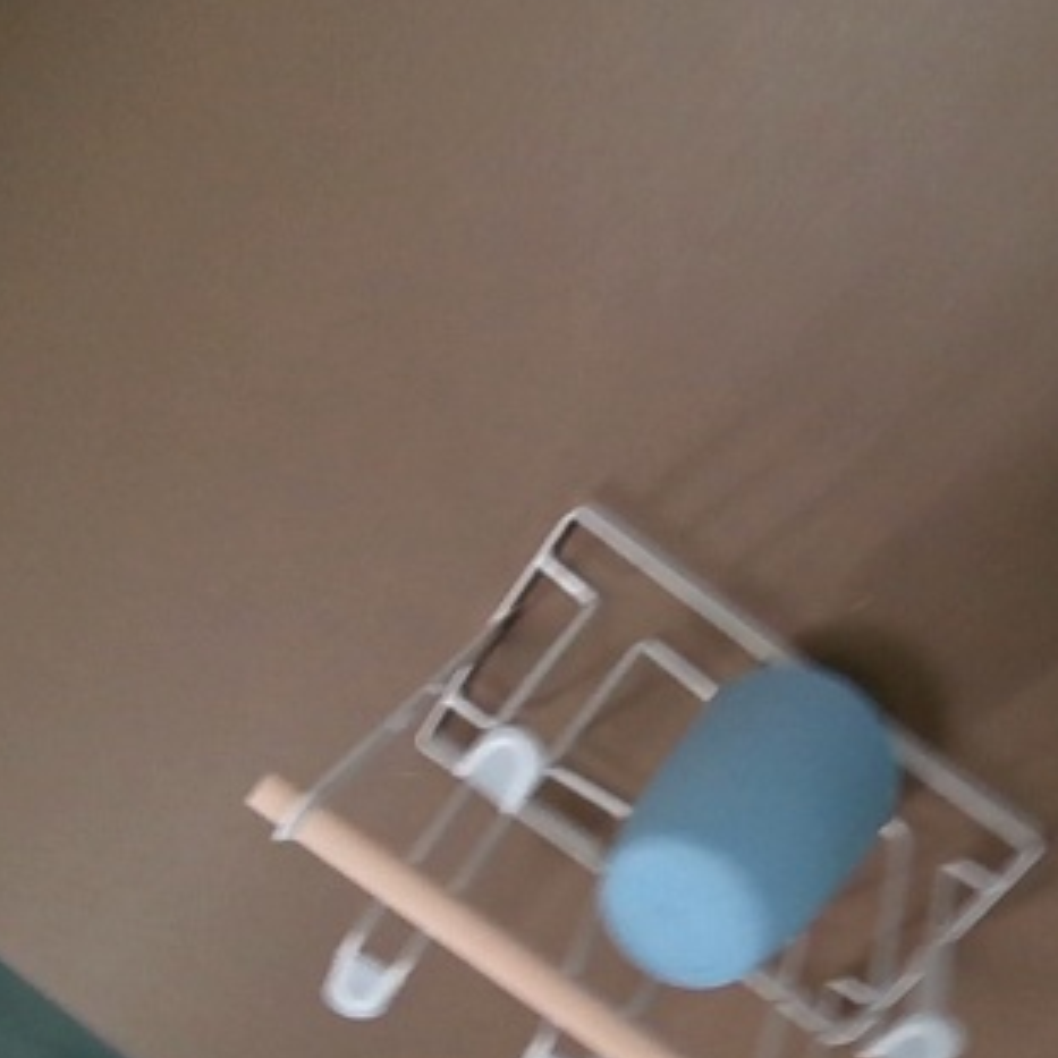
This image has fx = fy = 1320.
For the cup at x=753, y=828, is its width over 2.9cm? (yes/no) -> Yes
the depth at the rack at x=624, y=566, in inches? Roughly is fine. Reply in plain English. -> From where the picture was taken, the rack at x=624, y=566 is about 20in away.
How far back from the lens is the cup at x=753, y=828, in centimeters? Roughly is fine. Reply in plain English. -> The cup at x=753, y=828 is at a depth of 38cm.
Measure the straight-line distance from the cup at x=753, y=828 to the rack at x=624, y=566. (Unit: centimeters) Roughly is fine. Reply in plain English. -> The distance from the cup at x=753, y=828 to the rack at x=624, y=566 is 17cm.
